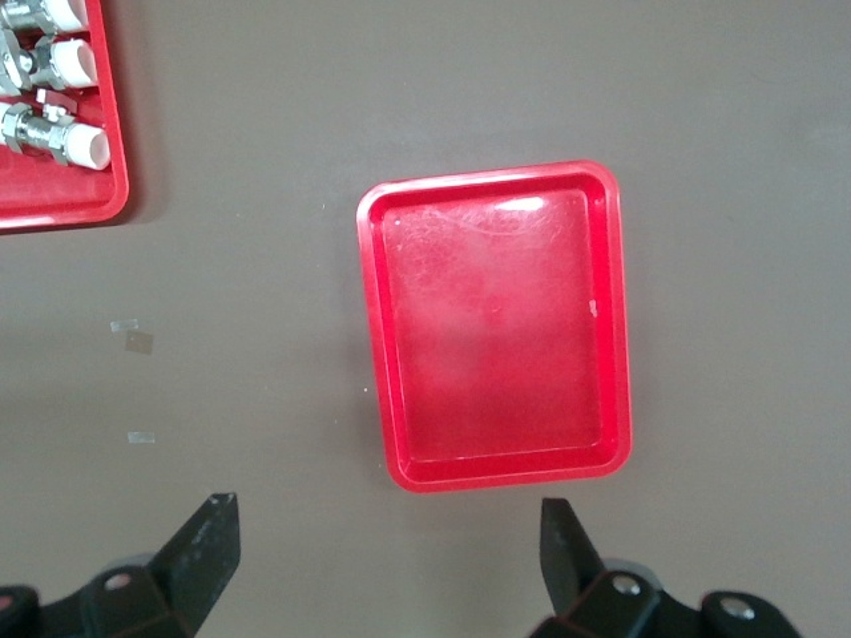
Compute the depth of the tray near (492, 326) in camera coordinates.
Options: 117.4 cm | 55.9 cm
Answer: 55.9 cm
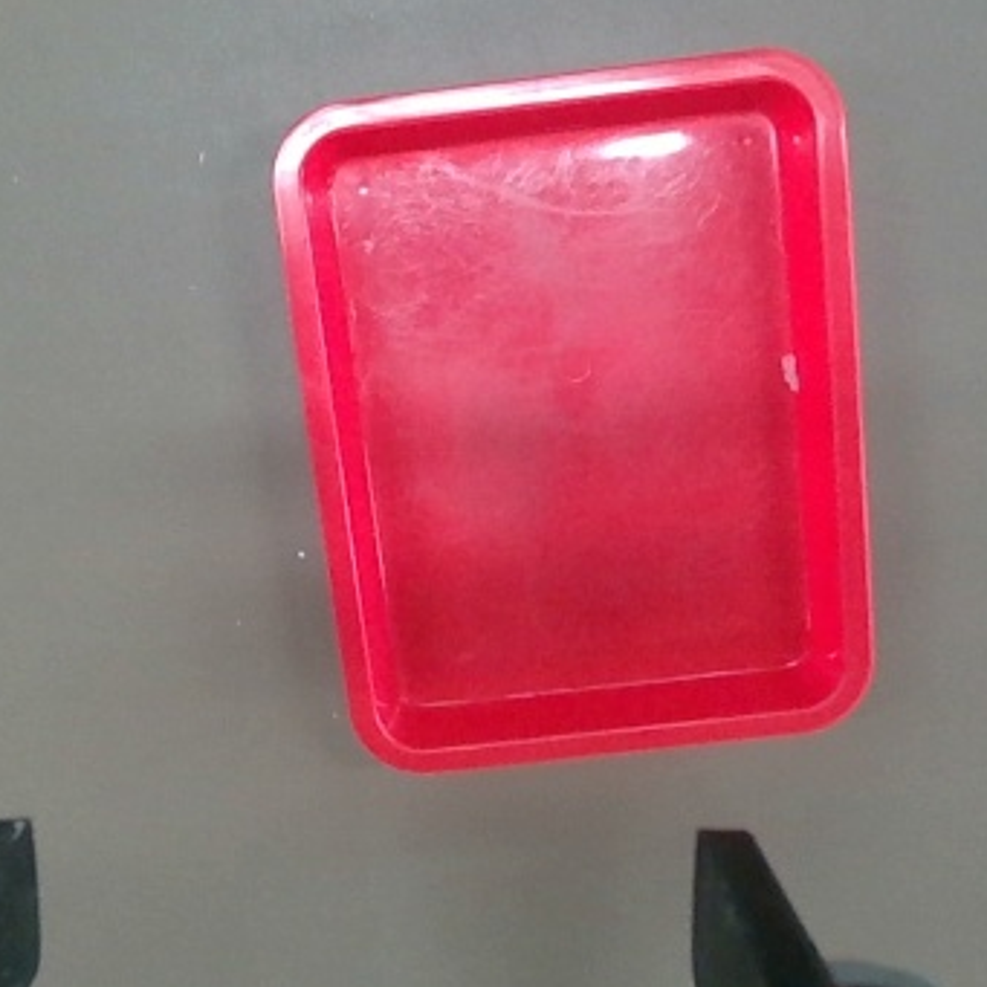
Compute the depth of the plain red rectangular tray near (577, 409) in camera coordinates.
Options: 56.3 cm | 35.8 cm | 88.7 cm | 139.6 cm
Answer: 56.3 cm
